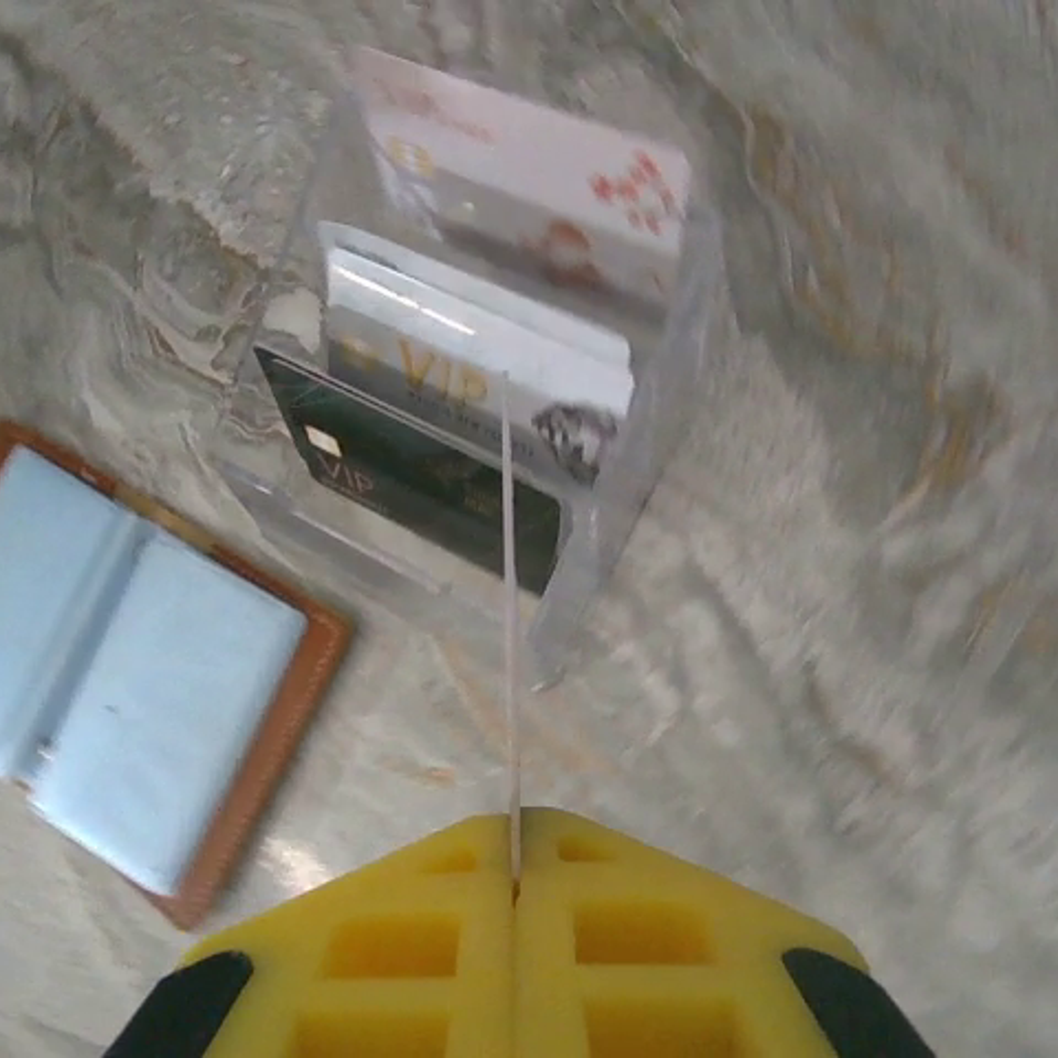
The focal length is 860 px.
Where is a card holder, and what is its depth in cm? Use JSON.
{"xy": [122, 671], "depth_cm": 26.4}
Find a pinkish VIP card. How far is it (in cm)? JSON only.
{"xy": [578, 199], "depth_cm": 19.6}
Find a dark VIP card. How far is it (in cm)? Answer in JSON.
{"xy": [378, 457], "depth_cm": 22.9}
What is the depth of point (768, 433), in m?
0.237
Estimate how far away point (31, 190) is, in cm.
31.8
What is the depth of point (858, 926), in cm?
21.5
